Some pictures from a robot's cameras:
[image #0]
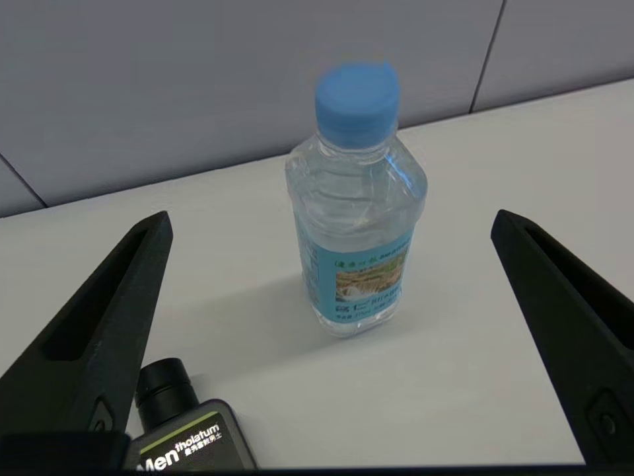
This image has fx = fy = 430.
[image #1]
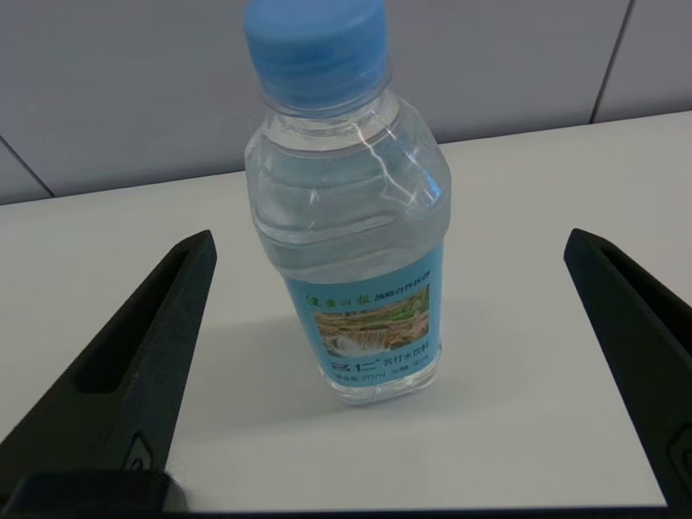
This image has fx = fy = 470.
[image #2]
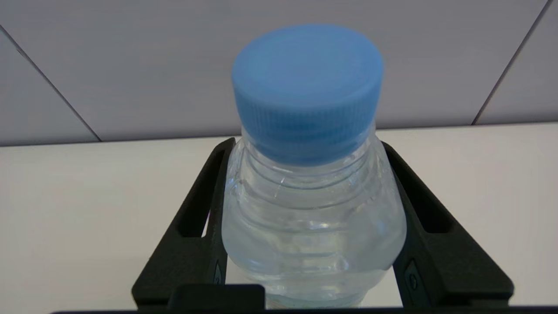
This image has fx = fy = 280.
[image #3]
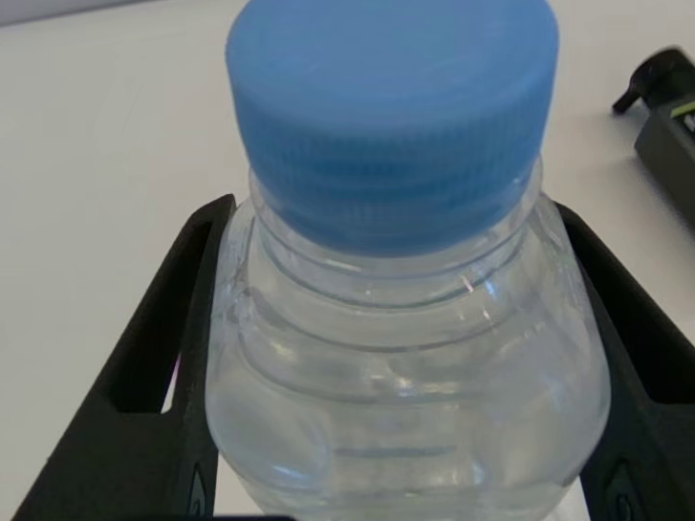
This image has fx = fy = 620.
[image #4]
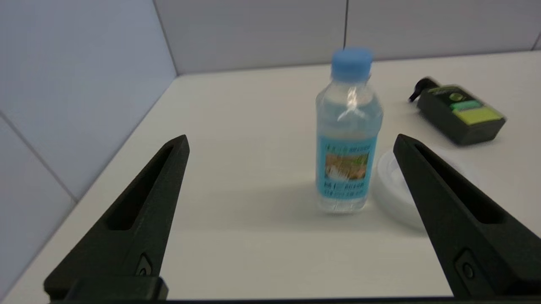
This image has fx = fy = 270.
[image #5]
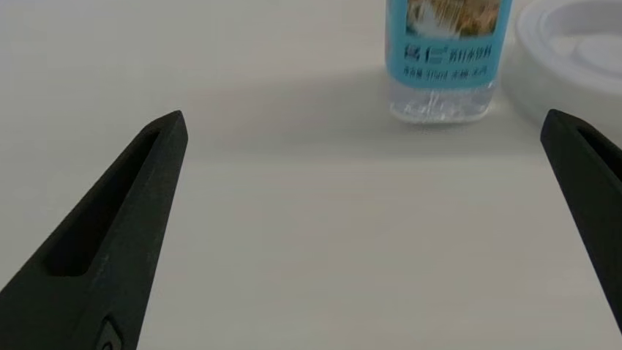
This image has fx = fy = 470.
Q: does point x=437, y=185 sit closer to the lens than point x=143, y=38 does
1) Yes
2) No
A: 1
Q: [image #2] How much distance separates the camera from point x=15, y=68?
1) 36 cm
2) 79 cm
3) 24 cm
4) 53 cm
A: 3
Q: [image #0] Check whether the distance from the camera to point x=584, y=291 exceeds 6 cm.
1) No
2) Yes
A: 2
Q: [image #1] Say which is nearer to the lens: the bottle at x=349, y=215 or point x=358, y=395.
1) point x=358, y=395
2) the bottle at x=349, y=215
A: 2
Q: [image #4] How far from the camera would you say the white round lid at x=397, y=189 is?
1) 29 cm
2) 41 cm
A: 1
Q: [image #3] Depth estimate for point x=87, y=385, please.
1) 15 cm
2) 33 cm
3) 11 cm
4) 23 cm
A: 2
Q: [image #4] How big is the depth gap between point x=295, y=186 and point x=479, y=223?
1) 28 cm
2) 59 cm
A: 1
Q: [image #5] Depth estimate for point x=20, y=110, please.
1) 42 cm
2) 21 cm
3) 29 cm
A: 3
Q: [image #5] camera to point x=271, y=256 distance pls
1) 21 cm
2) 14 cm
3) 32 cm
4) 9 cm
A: 1
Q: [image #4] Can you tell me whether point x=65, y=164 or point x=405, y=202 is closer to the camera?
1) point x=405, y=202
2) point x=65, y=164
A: 1
